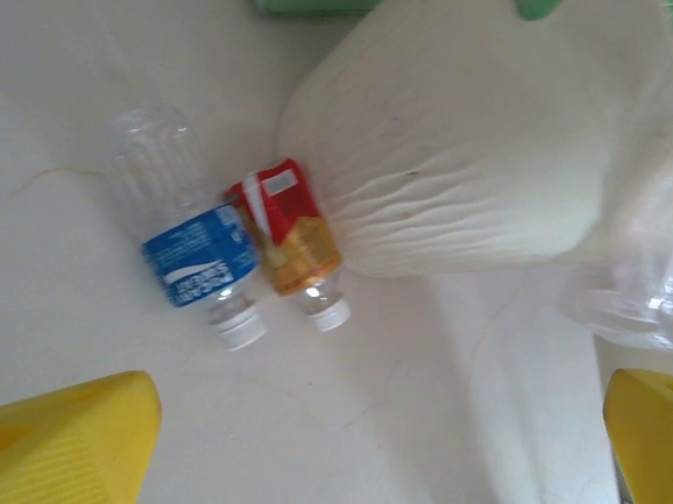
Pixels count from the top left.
- lateral correction for the blue-label bottle: Left by 114 mm
- the bin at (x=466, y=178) horizontal offset from tool tip: Right by 48 mm
- fingertip plane to the blue-label bottle: 172 mm
